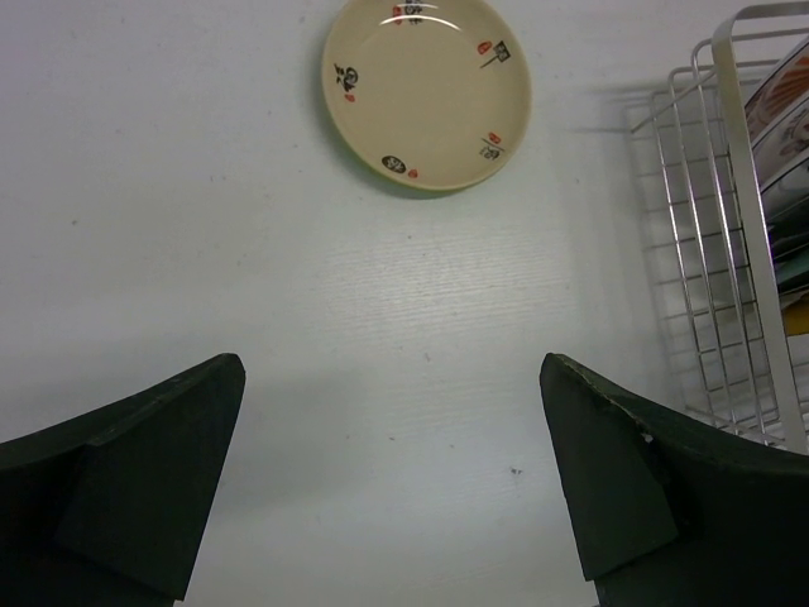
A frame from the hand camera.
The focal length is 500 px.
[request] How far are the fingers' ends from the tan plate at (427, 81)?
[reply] 27.5 cm
